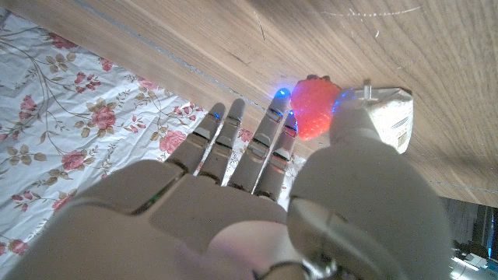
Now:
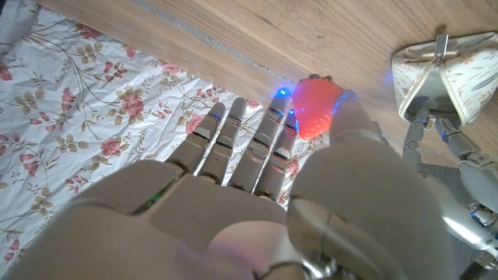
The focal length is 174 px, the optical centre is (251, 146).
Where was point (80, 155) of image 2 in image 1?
[35, 168]
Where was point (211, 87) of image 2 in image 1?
[188, 105]
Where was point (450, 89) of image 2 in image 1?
[377, 127]
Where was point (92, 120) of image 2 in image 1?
[54, 131]
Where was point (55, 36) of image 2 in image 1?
[22, 42]
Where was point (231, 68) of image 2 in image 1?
[208, 90]
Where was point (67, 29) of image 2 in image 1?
[37, 36]
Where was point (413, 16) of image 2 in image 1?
[347, 72]
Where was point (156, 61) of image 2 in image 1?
[133, 77]
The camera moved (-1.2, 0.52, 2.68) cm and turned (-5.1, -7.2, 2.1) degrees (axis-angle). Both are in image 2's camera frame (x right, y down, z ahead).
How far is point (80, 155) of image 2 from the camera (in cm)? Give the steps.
Same point in image 1: (35, 168)
Lens distortion: small
With the camera's turn undone = (35, 168) rotated by (5.1, 7.2, -2.1) degrees = (85, 157)
Parallax in x = 85 − 80 = 5 px, too small to triangulate
Depth ≈ 47.4 cm
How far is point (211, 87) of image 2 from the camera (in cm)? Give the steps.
Same point in image 1: (188, 105)
Lens distortion: small
With the camera's turn undone = (188, 105) rotated by (5.1, 7.2, -2.1) degrees = (209, 92)
Parallax in y = 92 − 87 = 5 px, too small to triangulate
Depth ≈ 57.6 cm
